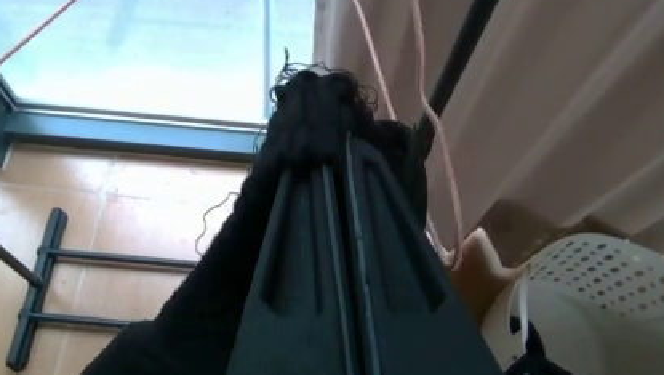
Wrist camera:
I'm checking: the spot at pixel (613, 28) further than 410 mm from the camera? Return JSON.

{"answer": true}

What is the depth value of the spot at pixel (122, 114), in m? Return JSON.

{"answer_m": 1.45}

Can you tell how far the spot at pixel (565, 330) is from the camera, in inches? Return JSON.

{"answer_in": 53}

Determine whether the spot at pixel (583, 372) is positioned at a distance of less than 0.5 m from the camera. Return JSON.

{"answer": false}

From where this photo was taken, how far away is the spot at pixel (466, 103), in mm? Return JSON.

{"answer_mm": 844}

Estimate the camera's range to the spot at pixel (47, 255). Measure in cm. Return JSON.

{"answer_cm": 125}

